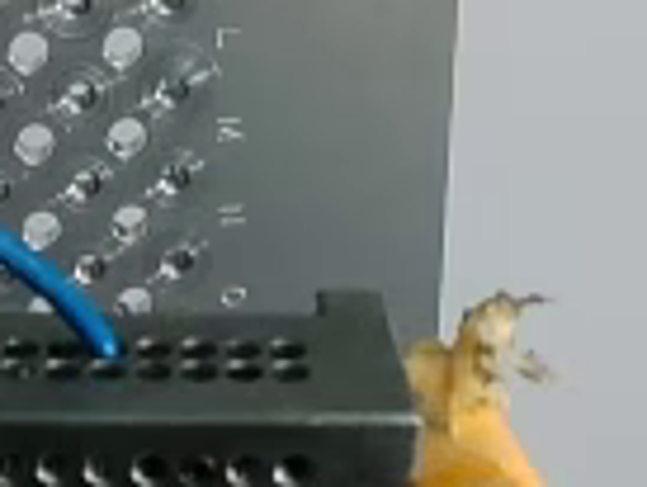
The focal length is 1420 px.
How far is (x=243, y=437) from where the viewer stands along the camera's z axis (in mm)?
117

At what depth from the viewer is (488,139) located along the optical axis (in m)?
0.418

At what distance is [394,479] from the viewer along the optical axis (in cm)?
12.0

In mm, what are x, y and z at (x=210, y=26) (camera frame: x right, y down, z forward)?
(-25, -47, 309)

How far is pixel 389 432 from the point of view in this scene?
4.65 inches

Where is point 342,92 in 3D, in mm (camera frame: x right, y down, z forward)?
(4, -34, 321)

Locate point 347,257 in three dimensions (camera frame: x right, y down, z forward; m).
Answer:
(0.005, 0.003, 0.337)

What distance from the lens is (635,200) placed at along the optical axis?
0.439 metres

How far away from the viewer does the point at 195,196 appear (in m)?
0.323

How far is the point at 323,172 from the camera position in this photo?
1.075 ft

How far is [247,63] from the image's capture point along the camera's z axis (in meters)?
0.314

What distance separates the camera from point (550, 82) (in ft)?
1.371
